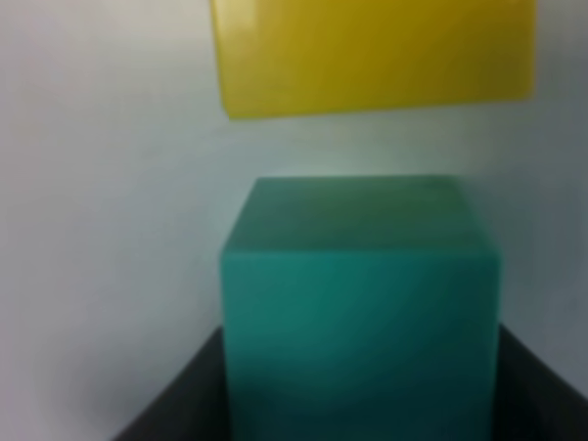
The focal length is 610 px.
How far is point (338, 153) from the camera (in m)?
0.123
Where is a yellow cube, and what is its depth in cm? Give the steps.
Position in the image: (373, 32)
Edges: (214, 34), (534, 34)
Size in pixels = 534 - 214 = 320 px
Actual size ~ 5.9 cm
Depth = focal length * actual size / size in pixels = 610 * 5.9 / 320 = 11.2 cm
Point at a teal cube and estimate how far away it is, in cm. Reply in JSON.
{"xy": [358, 298], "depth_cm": 9.6}
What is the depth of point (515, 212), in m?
0.128
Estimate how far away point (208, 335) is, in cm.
13.4
